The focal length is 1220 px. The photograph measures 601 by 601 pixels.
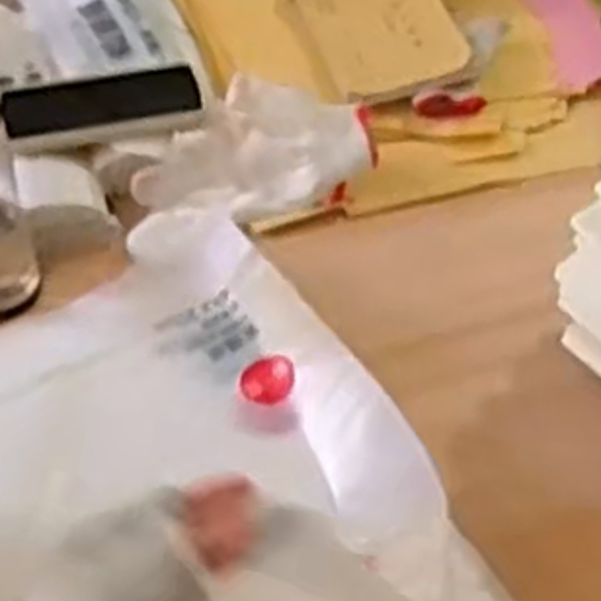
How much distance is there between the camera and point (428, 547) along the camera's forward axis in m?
0.654

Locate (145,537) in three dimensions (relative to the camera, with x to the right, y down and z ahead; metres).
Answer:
(-0.055, 0.086, 0.451)

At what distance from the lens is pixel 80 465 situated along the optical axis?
0.803m

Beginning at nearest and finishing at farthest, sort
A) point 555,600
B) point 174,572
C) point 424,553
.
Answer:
point 174,572
point 424,553
point 555,600

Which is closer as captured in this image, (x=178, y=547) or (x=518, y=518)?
(x=178, y=547)

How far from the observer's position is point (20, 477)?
0.794 m

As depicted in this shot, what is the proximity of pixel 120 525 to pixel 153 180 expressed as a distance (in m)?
0.548

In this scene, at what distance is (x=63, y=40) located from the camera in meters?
1.075

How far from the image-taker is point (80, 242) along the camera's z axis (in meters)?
0.946

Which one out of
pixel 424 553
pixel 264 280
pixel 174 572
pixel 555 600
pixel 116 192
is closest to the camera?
pixel 174 572

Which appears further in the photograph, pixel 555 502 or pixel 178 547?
pixel 555 502

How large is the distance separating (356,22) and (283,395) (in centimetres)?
42.6

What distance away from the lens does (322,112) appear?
0.999 meters

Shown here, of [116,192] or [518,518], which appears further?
[116,192]

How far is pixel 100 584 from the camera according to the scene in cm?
43.4

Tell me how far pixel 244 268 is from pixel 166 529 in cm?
45.4

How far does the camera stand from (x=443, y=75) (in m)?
1.070

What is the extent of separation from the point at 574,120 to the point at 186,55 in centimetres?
34.7

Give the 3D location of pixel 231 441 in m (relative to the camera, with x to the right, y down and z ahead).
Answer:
(-0.045, 0.094, 0.818)

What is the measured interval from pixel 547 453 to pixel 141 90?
1.566 feet

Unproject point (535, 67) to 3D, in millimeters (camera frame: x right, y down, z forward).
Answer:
(211, -210, 1080)

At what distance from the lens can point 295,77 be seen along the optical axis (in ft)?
3.528

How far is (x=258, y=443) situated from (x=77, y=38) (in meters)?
0.445
